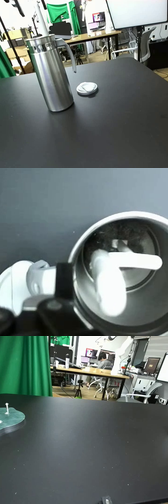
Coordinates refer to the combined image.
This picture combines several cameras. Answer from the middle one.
From the lens, point <102, 205> is about 470 mm away.
Looking through the camera, point <60, 192> is about 473 mm away.
Between point <143, 171> and point <56, 305>, the one closer to the camera is point <56, 305>.
